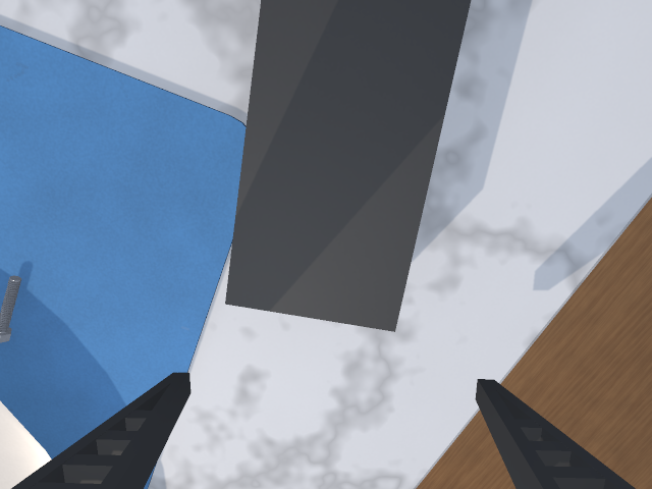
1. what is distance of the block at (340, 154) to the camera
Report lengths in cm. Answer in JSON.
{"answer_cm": 10.0}
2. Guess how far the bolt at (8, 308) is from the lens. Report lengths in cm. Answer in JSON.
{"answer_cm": 13.4}
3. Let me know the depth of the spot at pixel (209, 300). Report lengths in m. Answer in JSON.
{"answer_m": 0.135}
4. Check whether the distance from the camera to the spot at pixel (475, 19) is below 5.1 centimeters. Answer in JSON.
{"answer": false}
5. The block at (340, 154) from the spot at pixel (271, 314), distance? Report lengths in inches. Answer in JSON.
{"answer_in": 2.3}
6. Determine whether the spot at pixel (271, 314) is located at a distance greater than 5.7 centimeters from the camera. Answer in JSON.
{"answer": true}
